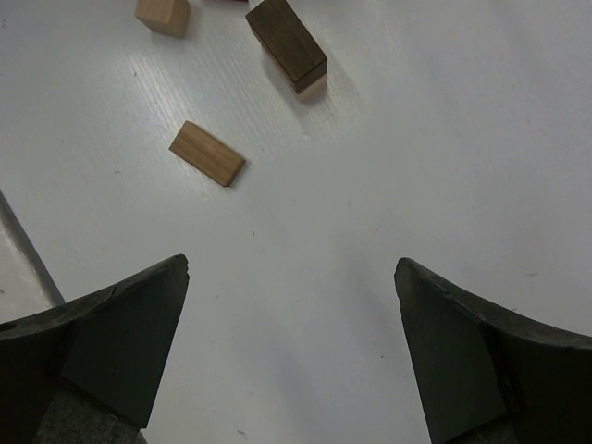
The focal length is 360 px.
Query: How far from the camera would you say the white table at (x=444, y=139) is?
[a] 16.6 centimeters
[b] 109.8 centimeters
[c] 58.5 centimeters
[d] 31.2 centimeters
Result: [d]
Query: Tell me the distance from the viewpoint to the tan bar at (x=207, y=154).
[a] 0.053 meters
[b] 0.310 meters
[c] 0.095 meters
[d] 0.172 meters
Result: [b]
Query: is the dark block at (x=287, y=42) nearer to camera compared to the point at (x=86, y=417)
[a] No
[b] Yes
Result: [a]
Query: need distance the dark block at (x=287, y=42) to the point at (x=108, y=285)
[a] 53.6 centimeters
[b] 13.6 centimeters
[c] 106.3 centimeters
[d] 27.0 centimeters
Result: [d]
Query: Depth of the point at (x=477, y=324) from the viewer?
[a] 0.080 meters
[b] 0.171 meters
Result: [a]
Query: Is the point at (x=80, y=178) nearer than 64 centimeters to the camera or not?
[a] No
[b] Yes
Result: [b]
